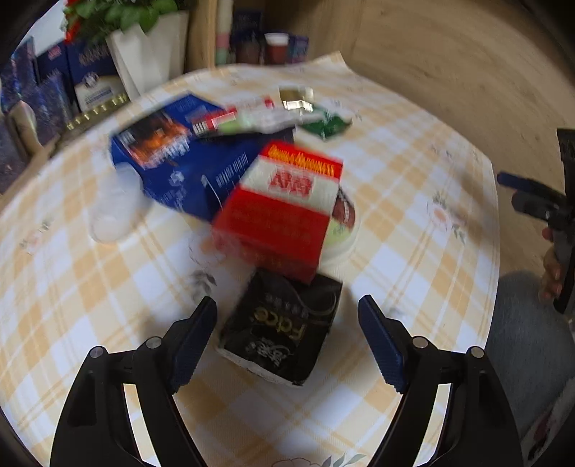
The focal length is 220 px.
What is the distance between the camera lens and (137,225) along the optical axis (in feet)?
0.471

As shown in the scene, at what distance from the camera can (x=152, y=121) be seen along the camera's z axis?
169mm

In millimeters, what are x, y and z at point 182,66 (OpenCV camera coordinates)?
(-217, -362, 319)

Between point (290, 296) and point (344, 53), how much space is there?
79.5 centimetres

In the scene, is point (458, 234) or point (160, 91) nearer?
point (458, 234)

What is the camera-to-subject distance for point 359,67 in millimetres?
565

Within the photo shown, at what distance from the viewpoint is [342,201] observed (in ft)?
0.515

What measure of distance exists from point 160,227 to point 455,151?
0.509m

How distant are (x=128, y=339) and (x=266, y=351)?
0.286 ft

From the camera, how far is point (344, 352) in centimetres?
11.6

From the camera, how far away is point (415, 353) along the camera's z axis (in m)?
0.066

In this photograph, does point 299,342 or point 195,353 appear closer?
point 195,353

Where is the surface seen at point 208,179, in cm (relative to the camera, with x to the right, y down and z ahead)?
(-4.6, -3.6, 12.3)

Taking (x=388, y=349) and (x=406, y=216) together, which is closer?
(x=388, y=349)

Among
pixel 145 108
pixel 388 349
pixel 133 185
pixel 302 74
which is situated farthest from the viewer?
pixel 302 74

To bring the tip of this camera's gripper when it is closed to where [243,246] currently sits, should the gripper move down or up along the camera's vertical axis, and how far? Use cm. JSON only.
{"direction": "up", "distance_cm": 3.1}

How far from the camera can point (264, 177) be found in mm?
125

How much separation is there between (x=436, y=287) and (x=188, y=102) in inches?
12.02

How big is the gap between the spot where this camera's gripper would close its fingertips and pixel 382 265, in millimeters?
77

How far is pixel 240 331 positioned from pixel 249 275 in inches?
1.69

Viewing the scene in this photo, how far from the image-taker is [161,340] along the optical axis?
0.067 metres

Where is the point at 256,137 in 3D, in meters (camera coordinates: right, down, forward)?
(-0.022, -0.073, 0.147)

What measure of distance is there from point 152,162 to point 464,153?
546 millimetres

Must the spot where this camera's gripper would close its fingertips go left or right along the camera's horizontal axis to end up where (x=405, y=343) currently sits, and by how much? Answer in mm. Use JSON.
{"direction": "right", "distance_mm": 48}

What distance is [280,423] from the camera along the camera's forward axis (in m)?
0.089

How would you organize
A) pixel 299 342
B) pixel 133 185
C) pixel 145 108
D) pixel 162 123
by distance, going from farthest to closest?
pixel 145 108, pixel 162 123, pixel 133 185, pixel 299 342

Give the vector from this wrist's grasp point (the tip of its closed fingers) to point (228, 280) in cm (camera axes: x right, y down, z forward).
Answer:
(-3.6, -0.9, 0.1)
